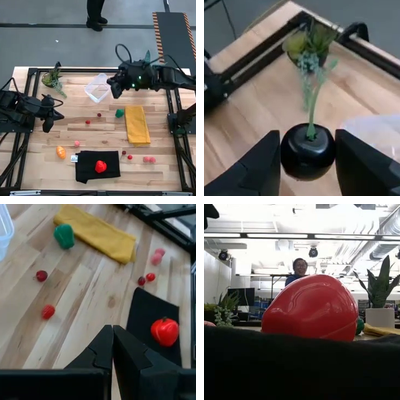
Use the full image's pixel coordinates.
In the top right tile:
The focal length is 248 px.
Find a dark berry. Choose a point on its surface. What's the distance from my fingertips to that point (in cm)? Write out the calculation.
Where the fingertips would meet: at (311, 141), depth: about 10.9 cm
Dark berry: at (306, 150), depth: about 10.3 cm
Ahead = object depth - fingertip depth = 10.3 - 10.9 = -0.6 cm
Right of the fingertips: about -0.2 cm
Down from the fingertips: about 0.3 cm
Distance = sqrt(ahead^2 + right^2 + down^2) = sqrt((-0.6)^2 + (-0.2)^2 + 0.3^2) = 0.7 cm
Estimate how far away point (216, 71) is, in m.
0.727
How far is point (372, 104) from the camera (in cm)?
51.4
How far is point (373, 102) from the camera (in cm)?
51.6
